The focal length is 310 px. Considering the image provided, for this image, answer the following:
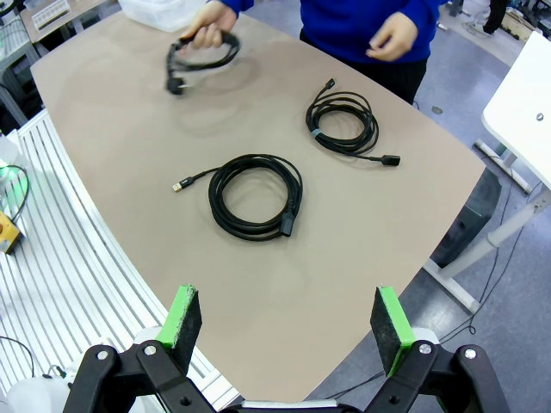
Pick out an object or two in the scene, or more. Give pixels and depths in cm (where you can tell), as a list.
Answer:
- metal-tipped connector (183, 184): 49.0 cm
- thin coiled cable (345, 122)

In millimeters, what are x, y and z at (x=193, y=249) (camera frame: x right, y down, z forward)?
(-124, 54, 446)

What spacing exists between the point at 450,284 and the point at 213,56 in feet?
4.210

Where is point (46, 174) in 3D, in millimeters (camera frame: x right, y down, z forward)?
(-639, -108, 694)

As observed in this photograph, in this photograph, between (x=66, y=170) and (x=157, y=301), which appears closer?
(x=157, y=301)

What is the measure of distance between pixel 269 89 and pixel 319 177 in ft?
0.764

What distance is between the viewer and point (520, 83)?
685 mm

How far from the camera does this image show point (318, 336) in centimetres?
38.9

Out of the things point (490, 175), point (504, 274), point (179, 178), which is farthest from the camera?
point (504, 274)

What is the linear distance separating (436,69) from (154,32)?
2.169 meters

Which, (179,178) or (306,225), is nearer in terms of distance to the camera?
(306,225)

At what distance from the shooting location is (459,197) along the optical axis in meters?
0.488

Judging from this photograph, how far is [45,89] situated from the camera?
654 mm

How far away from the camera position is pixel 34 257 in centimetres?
58.5

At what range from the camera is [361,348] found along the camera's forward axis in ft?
3.814

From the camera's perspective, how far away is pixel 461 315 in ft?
3.924

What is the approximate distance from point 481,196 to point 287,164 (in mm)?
924

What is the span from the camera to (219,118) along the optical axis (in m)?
0.565
